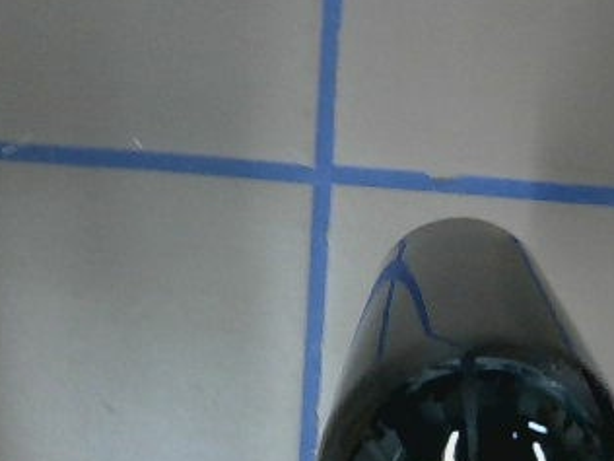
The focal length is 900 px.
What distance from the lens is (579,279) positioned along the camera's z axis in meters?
0.454

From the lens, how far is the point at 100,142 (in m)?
0.493

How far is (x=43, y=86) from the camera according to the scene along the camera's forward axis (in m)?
0.495

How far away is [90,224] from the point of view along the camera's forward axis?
0.499m

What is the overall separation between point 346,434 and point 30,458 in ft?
1.253

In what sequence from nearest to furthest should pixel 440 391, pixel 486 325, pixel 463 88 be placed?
pixel 440 391
pixel 486 325
pixel 463 88

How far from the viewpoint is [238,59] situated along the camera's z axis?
18.70 inches

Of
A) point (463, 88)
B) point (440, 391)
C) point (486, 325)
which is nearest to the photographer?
point (440, 391)

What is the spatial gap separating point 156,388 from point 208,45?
0.606ft

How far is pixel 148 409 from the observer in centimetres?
50.5

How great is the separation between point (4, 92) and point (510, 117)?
0.263 metres

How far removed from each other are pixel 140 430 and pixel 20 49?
211mm

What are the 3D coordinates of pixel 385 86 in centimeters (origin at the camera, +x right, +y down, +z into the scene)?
(4.0, -7.3, 46.3)

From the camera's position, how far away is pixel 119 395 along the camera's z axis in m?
0.507

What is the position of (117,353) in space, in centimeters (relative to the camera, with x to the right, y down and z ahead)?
(-10.2, 6.7, 50.4)

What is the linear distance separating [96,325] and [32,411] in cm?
6.3

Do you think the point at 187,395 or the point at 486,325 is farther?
the point at 187,395

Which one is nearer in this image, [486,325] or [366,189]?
[486,325]

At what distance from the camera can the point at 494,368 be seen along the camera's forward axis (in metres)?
0.177

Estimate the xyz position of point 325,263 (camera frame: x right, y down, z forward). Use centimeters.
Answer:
(1.0, 1.8, 47.8)

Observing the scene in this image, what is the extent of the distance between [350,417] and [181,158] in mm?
317

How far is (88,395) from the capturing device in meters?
0.510

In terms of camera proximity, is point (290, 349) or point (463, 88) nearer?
point (463, 88)
